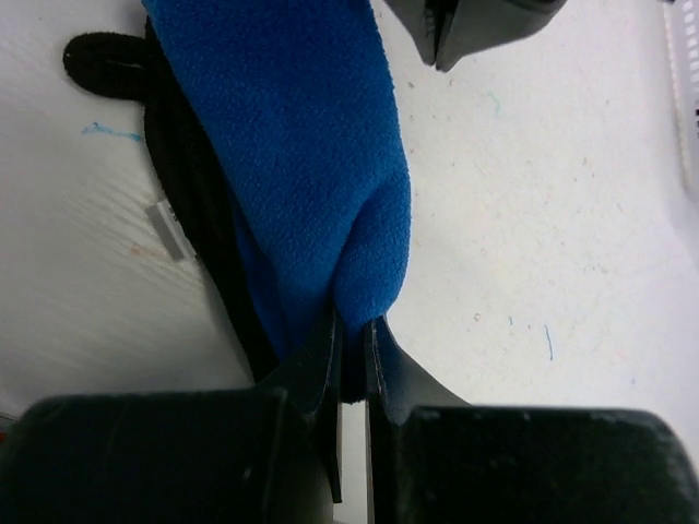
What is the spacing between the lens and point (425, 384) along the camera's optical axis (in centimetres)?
8.5

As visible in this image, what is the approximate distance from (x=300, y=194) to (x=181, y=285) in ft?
0.163

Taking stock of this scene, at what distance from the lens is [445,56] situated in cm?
14.8

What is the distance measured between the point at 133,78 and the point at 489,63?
0.191 metres

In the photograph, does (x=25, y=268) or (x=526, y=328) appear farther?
(x=526, y=328)

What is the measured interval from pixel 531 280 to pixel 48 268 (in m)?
0.242

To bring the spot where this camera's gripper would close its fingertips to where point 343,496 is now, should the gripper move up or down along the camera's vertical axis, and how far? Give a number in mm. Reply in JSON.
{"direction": "down", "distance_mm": 77}

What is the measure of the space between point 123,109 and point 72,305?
0.201 feet

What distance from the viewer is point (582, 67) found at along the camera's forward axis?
0.308m

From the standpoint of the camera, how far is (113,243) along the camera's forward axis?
0.425 ft

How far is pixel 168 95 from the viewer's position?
13.6cm

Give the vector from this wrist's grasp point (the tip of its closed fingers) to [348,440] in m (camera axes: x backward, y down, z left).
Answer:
(-0.032, 0.055, 0.003)

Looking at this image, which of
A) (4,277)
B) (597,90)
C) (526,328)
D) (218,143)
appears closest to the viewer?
(4,277)

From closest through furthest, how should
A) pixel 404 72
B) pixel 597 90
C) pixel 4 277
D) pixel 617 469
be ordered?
pixel 617 469 < pixel 4 277 < pixel 404 72 < pixel 597 90

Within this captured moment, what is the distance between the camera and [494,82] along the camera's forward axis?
0.244 m

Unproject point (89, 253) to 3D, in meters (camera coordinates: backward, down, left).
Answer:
(-0.126, -0.004, 0.080)

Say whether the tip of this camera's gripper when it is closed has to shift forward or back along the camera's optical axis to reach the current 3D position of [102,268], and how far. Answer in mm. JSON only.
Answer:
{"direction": "back", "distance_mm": 21}

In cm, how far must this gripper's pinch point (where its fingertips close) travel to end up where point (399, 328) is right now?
5.4

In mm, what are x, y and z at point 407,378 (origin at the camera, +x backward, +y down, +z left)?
(-87, 22, -10)

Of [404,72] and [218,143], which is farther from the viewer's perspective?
[404,72]

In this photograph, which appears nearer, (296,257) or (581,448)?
(581,448)

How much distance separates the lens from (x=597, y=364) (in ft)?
1.028

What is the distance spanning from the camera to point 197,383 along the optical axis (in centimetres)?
14.4

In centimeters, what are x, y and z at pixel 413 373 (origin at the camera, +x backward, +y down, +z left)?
(-9.0, 2.2, -1.2)

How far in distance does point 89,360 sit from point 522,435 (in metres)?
0.132

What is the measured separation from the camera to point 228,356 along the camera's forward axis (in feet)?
0.494

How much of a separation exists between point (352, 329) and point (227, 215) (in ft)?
0.190
